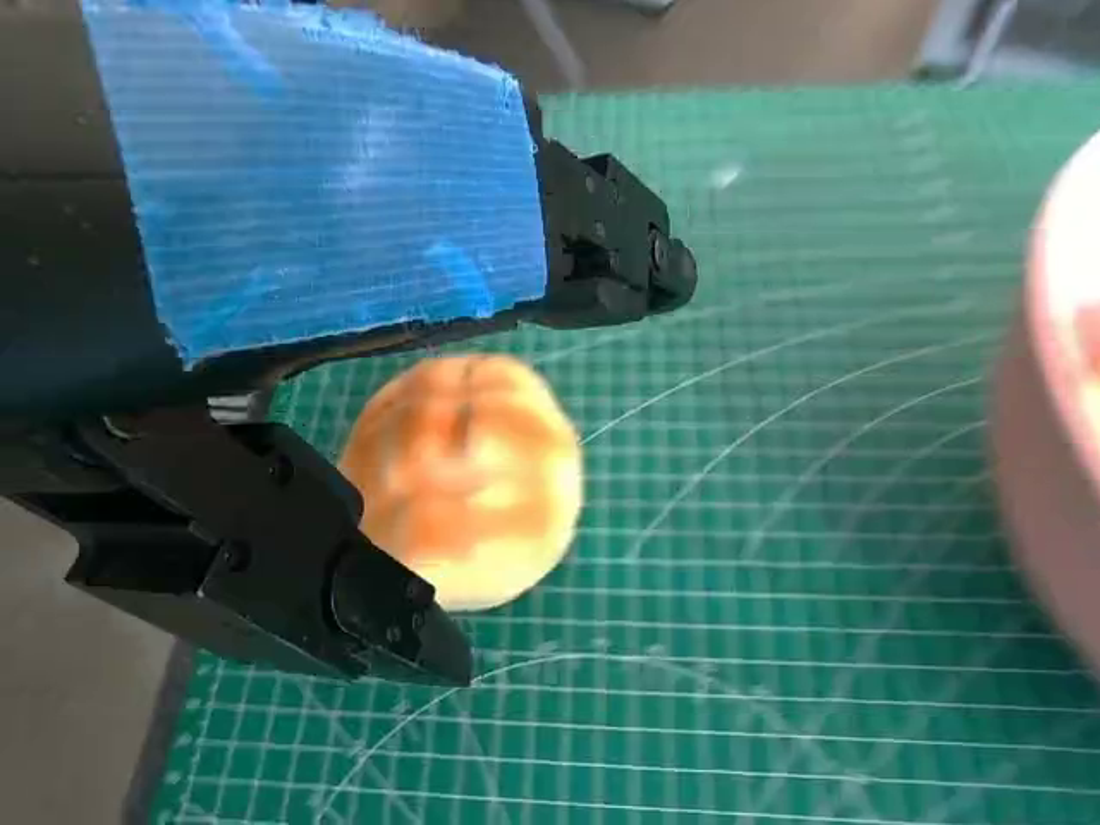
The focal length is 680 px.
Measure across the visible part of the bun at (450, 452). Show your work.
True size: about 7.6 cm
Edges: (384, 386), (559, 561)
Size in pixels = sqrt((559 - 384)^2 + (561 - 386)^2) = 247 px
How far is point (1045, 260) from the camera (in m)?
0.143
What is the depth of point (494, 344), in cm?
25.6
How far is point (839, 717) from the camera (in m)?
0.186
